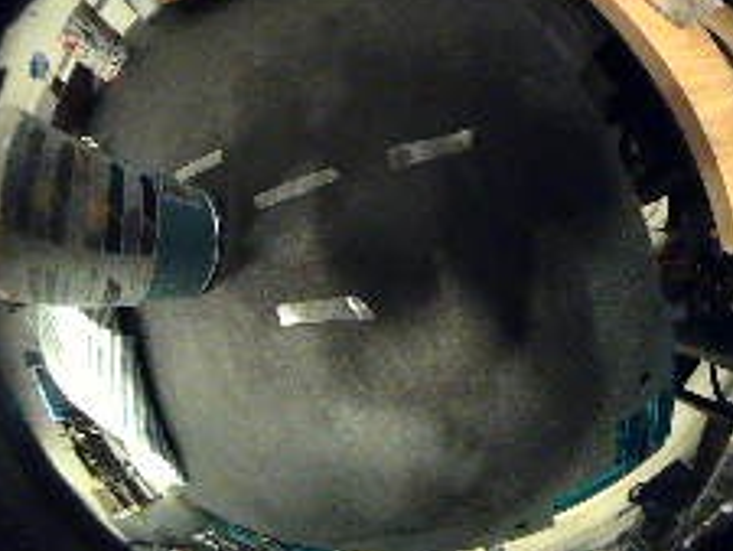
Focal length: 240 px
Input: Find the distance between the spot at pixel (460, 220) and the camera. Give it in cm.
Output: That's 10.0cm.
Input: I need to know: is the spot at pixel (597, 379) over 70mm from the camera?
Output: Yes.
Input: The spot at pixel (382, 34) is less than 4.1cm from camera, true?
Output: No.
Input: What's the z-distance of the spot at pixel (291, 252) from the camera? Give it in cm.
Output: The spot at pixel (291, 252) sits about 12.2cm away.
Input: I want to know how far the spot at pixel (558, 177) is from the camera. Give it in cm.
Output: It's roughly 8.6cm from the lens.
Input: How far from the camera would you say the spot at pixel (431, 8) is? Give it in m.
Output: About 0.090m.
